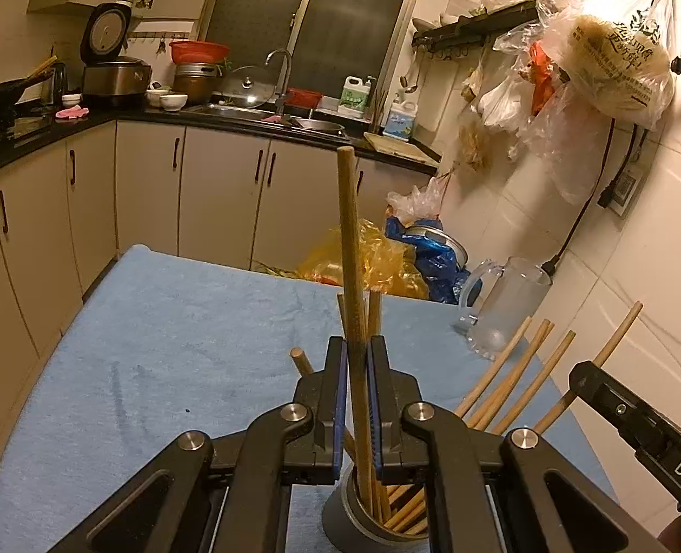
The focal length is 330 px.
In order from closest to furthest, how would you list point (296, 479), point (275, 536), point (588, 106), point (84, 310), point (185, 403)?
point (275, 536) → point (296, 479) → point (185, 403) → point (84, 310) → point (588, 106)

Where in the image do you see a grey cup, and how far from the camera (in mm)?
[355, 522], 174 mm

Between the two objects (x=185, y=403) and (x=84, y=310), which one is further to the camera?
(x=84, y=310)

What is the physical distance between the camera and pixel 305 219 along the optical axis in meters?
1.422

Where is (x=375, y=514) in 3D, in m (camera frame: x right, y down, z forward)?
(0.020, 0.151, 0.170)

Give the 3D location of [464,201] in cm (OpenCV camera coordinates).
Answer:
(43.1, -25.9, 108.0)

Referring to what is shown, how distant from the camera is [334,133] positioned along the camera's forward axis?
139.8cm

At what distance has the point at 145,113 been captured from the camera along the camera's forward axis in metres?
1.090

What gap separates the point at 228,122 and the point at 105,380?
1.167 meters

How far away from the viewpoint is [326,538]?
0.216 metres

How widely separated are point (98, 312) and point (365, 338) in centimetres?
38.3

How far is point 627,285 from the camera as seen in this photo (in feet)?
1.440

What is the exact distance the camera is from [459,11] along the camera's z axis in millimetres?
1195

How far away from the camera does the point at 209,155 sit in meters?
1.222

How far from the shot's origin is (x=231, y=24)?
1.382m

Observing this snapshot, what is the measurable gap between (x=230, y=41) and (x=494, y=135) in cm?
150.1

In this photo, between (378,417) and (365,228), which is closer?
(378,417)

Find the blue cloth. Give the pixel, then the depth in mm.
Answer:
[171, 333], 358 mm

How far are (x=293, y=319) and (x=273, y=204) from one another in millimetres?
1017

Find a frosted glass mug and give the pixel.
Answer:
(506, 300)

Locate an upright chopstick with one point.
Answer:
(346, 246)
